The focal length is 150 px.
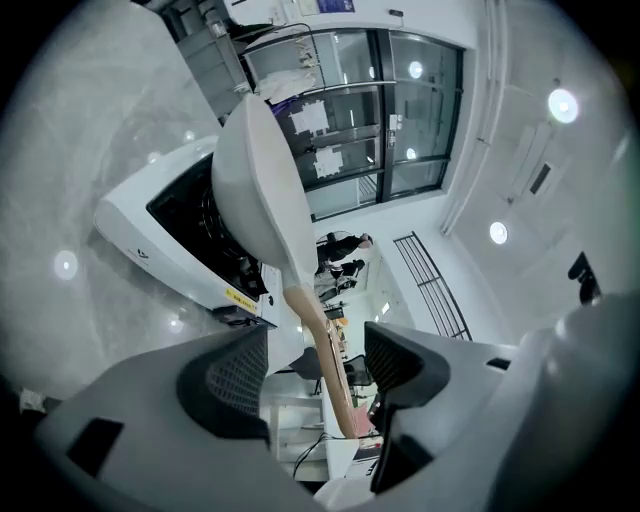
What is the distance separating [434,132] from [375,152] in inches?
61.49

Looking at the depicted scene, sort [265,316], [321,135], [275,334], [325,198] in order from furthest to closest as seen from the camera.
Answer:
[325,198] → [321,135] → [275,334] → [265,316]

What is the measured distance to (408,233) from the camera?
171.41 inches

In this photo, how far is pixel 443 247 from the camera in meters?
3.846

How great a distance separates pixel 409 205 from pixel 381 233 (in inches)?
42.68

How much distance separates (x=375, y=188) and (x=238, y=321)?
3.839 meters

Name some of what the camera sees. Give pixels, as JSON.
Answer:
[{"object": "pan", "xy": [255, 190]}, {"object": "handle", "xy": [324, 360]}]

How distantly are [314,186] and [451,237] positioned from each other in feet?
14.910

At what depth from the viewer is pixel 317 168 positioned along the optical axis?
2646mm

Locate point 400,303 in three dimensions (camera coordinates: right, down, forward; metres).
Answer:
(2.161, 1.332, 3.640)

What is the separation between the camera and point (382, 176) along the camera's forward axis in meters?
2.975

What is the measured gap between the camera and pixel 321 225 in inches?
140.66

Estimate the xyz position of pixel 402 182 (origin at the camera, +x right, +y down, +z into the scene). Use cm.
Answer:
(207.1, -177.4, 329.0)

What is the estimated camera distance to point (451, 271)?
3.405 metres

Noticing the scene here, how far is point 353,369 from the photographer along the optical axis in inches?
79.91

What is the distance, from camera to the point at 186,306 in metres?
0.186

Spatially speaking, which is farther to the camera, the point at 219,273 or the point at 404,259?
the point at 404,259
